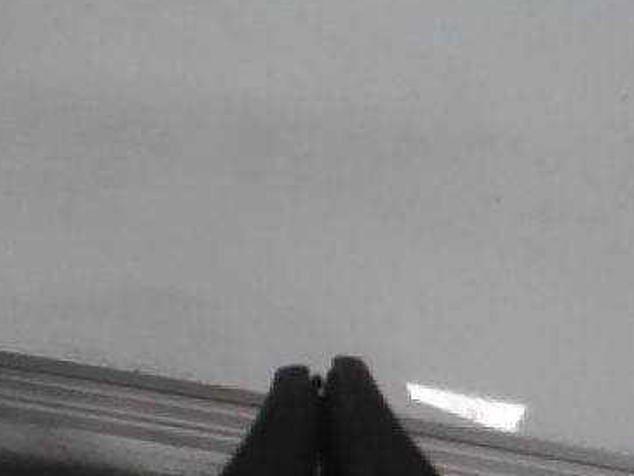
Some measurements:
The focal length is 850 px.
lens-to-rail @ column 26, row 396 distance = 163 millimeters
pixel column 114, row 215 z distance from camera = 183 millimeters
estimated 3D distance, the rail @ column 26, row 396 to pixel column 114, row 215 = 41 millimeters
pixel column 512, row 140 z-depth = 184 millimeters
